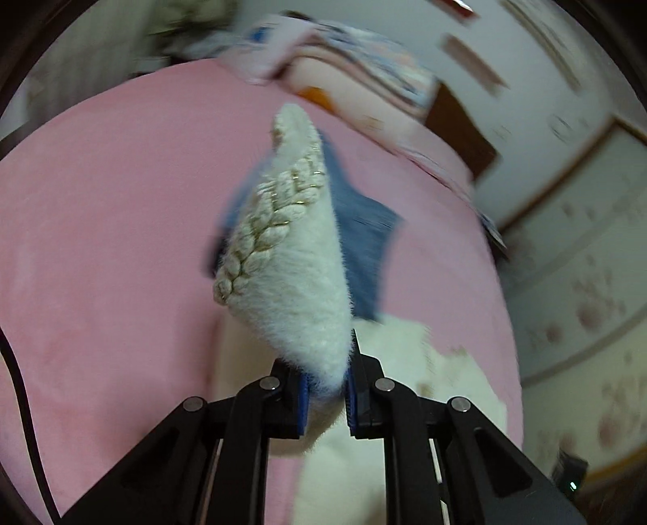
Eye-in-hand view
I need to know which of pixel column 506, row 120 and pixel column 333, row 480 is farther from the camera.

Pixel column 506, row 120 is more distant.

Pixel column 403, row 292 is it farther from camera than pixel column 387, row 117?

No.

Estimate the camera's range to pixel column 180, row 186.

Around 348 millimetres.

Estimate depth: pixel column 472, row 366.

490 millimetres from the camera.

